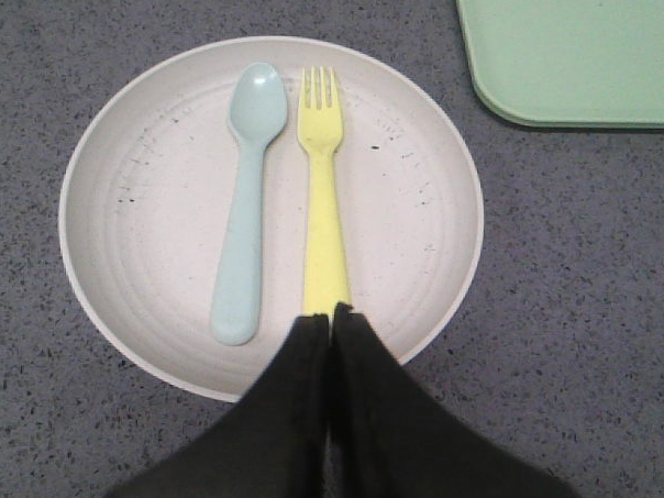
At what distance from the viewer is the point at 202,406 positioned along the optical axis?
240mm

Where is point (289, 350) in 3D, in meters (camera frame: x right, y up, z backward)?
(-0.008, -0.019, -0.100)

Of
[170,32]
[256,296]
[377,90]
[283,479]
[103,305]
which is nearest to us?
[283,479]

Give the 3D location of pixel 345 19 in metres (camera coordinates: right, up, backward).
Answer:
(0.009, 0.149, -0.346)

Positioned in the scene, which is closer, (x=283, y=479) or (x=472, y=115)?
(x=283, y=479)

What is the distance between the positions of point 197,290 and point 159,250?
0.095ft

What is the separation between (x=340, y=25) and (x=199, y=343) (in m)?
0.220

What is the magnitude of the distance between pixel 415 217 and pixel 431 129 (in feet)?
0.161

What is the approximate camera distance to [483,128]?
0.317 meters

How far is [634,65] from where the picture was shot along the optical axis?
0.342 metres

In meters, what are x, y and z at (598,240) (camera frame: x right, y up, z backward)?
(0.142, 0.005, -0.290)

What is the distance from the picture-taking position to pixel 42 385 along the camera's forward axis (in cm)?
23.7

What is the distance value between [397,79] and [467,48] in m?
0.066

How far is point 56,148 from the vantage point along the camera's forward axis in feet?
0.944

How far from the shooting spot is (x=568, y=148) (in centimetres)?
31.4

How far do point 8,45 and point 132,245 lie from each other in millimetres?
157

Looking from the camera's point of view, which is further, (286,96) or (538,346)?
(286,96)

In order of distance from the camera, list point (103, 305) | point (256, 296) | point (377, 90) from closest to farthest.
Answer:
point (103, 305), point (256, 296), point (377, 90)

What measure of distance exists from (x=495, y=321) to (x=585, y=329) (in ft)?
0.145

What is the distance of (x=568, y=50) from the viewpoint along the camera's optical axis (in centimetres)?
34.5

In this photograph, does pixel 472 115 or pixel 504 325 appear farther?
pixel 472 115

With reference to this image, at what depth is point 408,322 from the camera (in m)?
0.251

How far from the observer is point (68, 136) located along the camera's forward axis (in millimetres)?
292
